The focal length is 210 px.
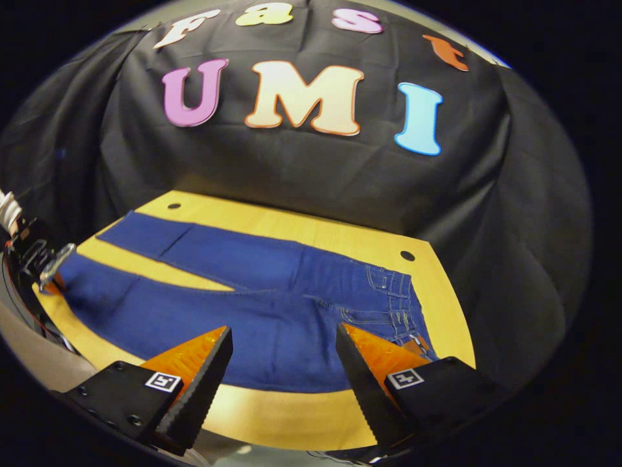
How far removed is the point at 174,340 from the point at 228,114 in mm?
667

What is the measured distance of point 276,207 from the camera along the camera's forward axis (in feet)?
2.319

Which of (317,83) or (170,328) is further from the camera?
(317,83)

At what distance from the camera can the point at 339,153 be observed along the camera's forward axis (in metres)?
0.566

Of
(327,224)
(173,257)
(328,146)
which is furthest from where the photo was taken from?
(327,224)

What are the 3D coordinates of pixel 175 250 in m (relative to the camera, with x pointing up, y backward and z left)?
(-0.047, -0.428, 0.331)

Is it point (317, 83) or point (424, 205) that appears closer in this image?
point (317, 83)

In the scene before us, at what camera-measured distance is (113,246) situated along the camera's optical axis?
0.369 metres

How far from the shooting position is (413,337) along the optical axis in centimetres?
32.1

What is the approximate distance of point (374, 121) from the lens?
0.507m

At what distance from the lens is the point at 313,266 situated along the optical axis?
0.473m

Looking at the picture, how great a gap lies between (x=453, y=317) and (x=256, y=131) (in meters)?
0.788

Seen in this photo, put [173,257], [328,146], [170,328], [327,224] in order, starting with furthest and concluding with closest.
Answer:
[327,224]
[328,146]
[173,257]
[170,328]

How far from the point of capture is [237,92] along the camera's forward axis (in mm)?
459

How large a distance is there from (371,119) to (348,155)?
0.150 m

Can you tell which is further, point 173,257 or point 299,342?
point 173,257

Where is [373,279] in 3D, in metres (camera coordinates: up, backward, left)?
(-0.119, -0.461, -0.149)

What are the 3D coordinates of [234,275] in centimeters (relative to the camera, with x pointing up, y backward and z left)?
(-10.1, -40.4, 15.8)

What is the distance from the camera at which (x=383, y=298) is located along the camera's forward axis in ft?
1.336

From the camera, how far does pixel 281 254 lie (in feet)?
1.621

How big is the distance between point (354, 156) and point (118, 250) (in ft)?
2.387

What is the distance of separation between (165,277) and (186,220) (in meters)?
0.261

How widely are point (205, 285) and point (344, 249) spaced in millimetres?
385
